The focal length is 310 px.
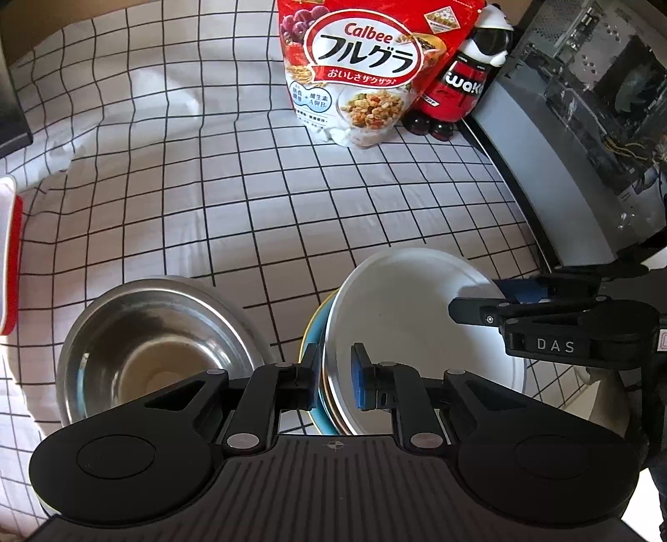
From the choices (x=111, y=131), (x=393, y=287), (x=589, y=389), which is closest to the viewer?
(x=393, y=287)

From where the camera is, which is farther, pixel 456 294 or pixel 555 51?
pixel 555 51

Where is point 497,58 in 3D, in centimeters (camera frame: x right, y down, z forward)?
(21.1, -28.0, 28.9)

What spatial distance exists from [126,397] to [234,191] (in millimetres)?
244

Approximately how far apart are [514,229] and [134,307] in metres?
0.487

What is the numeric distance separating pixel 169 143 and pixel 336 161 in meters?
0.221

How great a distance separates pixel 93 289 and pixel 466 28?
495 mm

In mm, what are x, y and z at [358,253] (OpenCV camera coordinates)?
(26, -23, 333)

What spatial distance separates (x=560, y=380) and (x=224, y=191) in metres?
0.503

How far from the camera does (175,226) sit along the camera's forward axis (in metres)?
0.297

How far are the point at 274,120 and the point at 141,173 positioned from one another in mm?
192

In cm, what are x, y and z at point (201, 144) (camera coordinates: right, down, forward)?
(-16.9, -16.6, 34.6)

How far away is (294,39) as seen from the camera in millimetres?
275

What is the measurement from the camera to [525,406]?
66 millimetres

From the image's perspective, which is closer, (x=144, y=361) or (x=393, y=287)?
(x=393, y=287)

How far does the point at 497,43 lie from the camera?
26.8 cm

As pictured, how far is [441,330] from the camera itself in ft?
0.635

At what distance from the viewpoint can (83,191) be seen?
0.283 meters

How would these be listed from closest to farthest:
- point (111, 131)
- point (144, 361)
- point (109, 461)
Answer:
1. point (109, 461)
2. point (144, 361)
3. point (111, 131)

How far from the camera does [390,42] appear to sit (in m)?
0.283

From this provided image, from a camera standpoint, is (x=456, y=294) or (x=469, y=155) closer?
(x=456, y=294)

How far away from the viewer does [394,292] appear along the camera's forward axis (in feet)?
0.608

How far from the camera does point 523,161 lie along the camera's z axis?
383 mm
